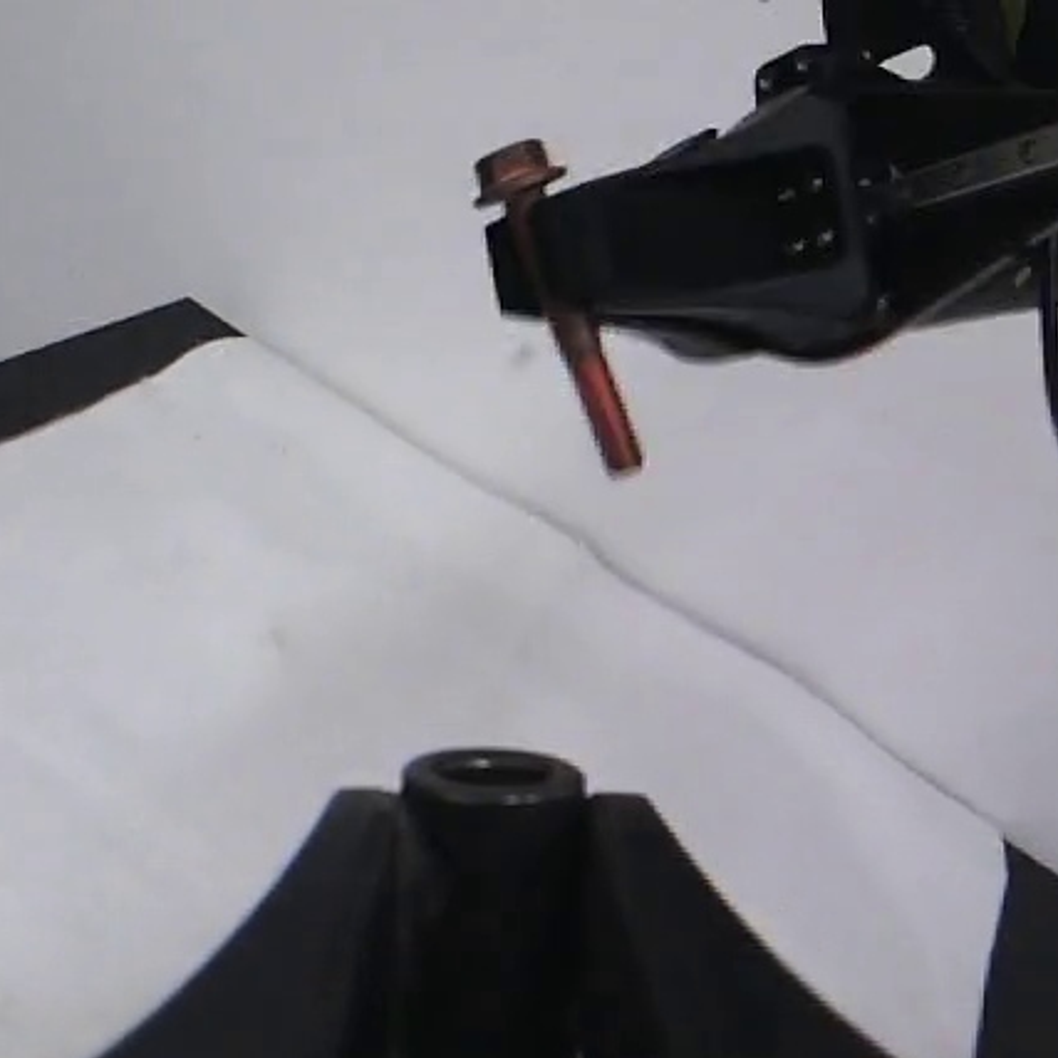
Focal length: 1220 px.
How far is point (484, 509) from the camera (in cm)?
76.7
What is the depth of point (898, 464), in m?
0.66
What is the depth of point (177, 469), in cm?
67.8
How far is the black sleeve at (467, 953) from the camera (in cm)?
11.1
